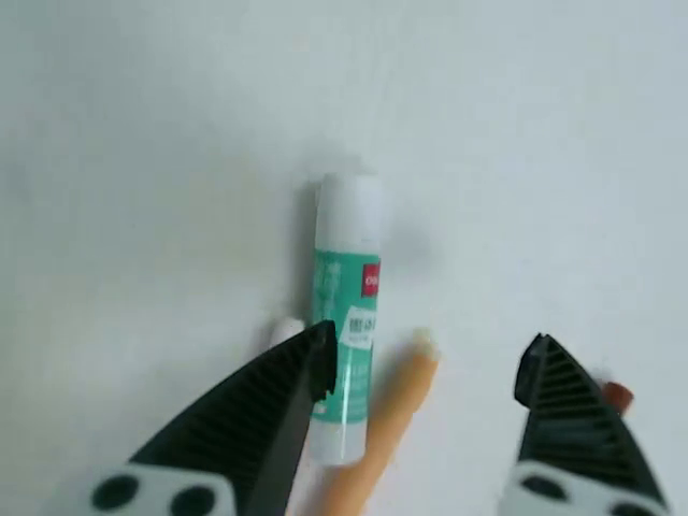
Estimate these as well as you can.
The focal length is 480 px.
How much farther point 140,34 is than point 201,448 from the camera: 5.6 centimeters.
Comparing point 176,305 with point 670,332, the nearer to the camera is point 176,305.
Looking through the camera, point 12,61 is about 13.8 centimeters away.
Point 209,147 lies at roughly 14.9 centimeters from the camera.
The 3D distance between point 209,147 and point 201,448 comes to 9.4 centimeters.
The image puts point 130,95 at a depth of 14.4 centimeters.
